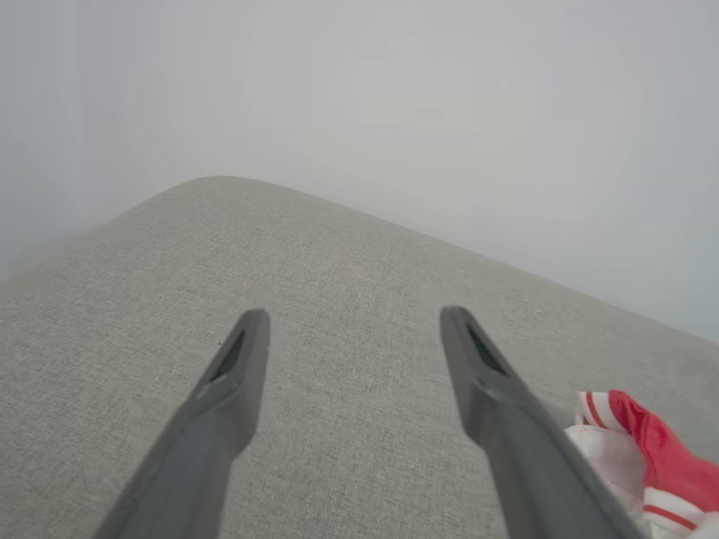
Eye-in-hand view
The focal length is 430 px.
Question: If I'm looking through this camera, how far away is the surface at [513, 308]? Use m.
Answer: 0.355

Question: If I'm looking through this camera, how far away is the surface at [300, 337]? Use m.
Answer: 0.289

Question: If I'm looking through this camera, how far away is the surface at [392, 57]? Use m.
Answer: 0.519

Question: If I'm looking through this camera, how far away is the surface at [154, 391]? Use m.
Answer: 0.240

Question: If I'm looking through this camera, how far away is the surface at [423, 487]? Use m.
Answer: 0.225

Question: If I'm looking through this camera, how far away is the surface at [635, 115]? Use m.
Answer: 0.497

